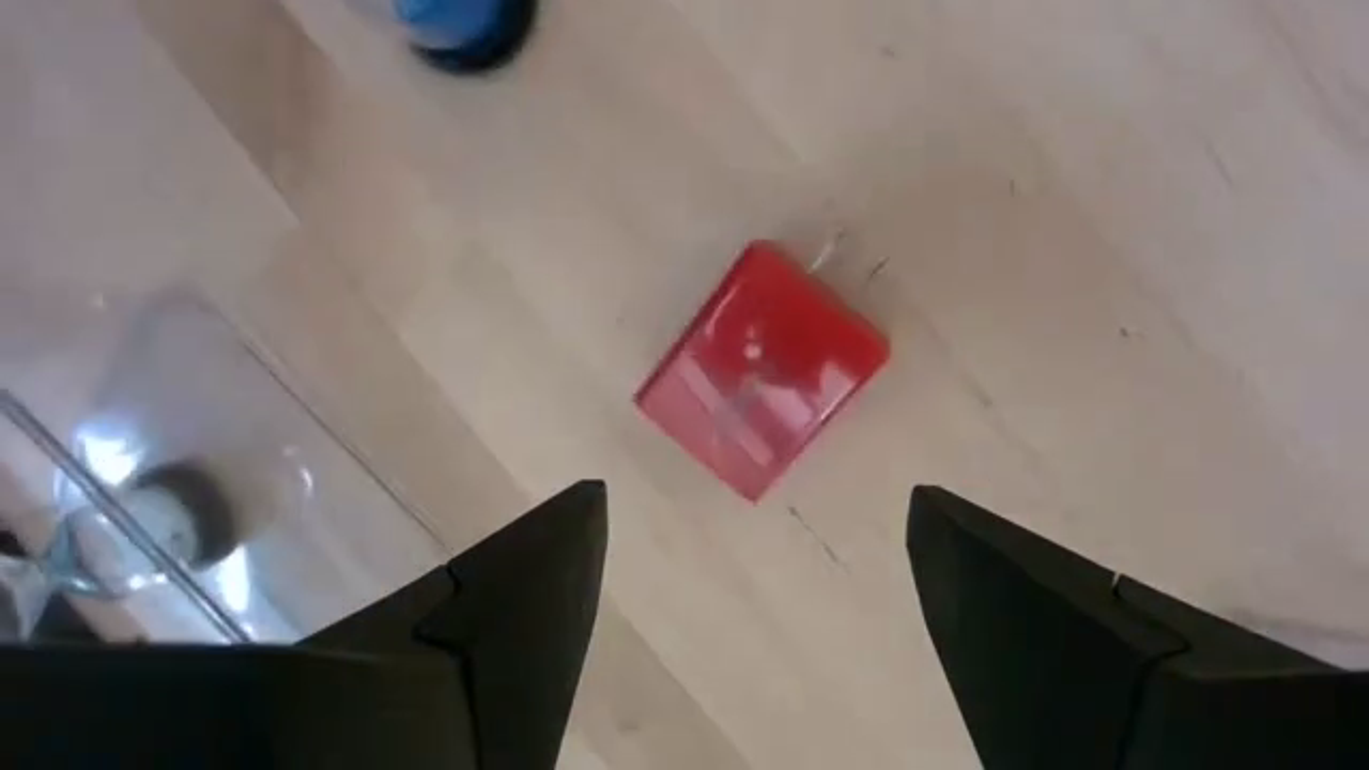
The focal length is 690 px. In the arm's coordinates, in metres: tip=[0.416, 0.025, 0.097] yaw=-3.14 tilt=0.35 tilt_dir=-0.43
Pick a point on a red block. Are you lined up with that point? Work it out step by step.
Red block: pixel (760, 396)
Where the gripper would land: (821, 411)
Error right in the picture: about -0.016 m
Error up in the picture: about 0.003 m
Picture right, in the arm's axes = (cos(yaw), sin(yaw)) = (cos(-3.14), sin(-3.14)) = (-1.000, -0.002)
Picture up, in the arm's axes = (-sin(yaw), cos(yaw)) = (0.002, -1.000)
Move = error right * picture right + error up * picture up = -0.016 * (-1.000, -0.002) + 0.003 * (0.002, -1.000) = (0.016, -0.003) m
New position = tip + move = (0.416, 0.025) + (0.016, -0.003) = (0.432, 0.022) m
Distance to move = sqrt(0.016^2 + (-0.003)^2) = 0.016 m
Lined up (within 0.02 m)? 0.016 < 0.02, so yes
